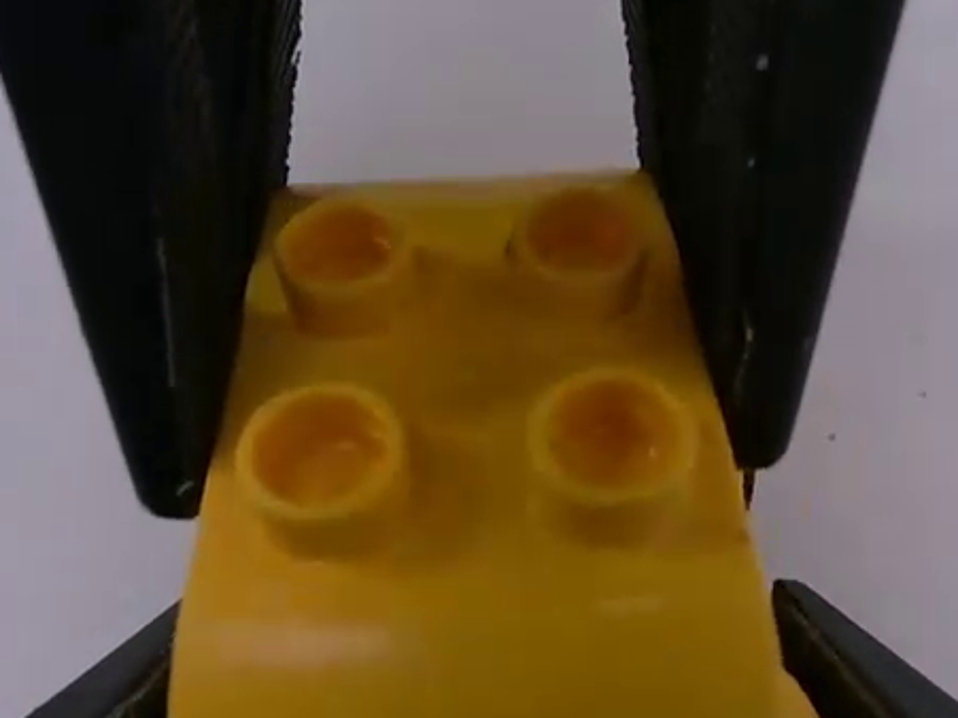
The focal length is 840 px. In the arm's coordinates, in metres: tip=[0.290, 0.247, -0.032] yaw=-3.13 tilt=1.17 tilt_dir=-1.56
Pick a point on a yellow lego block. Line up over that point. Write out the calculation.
Yellow lego block: at (476, 606)
Going straight down, the gripper lands at: (501, 633)
Error right in the picture: about -0.002 m
Error up in the picture: about -0.011 m (measured in the arm's xy plane; from this camera angle, the point appears above the landing spot)
Picture right, in the arm's axes = (cos(yaw), sin(yaw)) = (cos(-3.13), sin(-3.13)) = (-1.000, -0.012)
Picture up, in the arm's axes = (-sin(yaw), cos(yaw)) = (0.012, -1.000)
Move = error right * picture right + error up * picture up = -0.002 * (-1.000, -0.012) + (-0.011) * (0.012, -1.000) = (0.002, 0.011) m
New position = tip + move = (0.290, 0.247) + (0.002, 0.011) = (0.292, 0.258) m
Length of the move = sqrt(0.002^2 + 0.011^2) = 0.011 m
Already lined up (within 0.02 m)? 0.011 < 0.02, so yes
